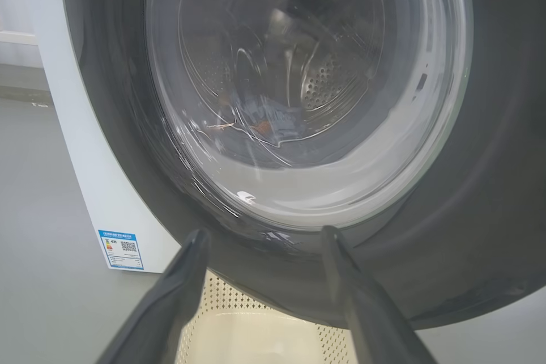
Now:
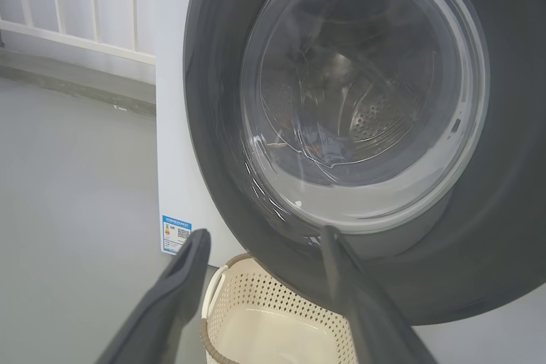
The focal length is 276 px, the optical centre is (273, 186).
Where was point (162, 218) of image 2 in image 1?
[99, 233]
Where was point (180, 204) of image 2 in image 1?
[113, 213]
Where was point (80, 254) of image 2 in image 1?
[10, 290]
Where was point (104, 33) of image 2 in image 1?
[3, 18]
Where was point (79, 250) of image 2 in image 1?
[8, 285]
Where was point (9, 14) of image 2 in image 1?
out of view
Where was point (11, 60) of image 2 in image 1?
out of view
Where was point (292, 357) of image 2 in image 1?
[273, 356]
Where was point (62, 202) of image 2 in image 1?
out of view
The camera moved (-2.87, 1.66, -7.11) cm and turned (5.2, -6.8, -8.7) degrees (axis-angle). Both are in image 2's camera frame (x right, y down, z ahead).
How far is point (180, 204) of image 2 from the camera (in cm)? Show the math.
Match in image 1: (113, 213)
Lens distortion: small
With the camera's turn undone = (113, 213) rotated by (-5.2, 6.8, 8.7) degrees = (149, 215)
Parallax in x = 149 - 180 = -31 px
Pixels from centre = 149 - 273 = -124 px
Depth = (focal length * move right - pixels from centre * move ahead) / parallax = (276 * (-2.87) - (-124) * (-7.11)) / (-31) = (-792.12 - 881.64) / (-31) = -1673.76 / (-31) = 54.0 cm
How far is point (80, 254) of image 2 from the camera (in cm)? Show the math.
Match in image 1: (10, 290)
Lens distortion: too large to triangulate
Depth ≈ 61.0 cm
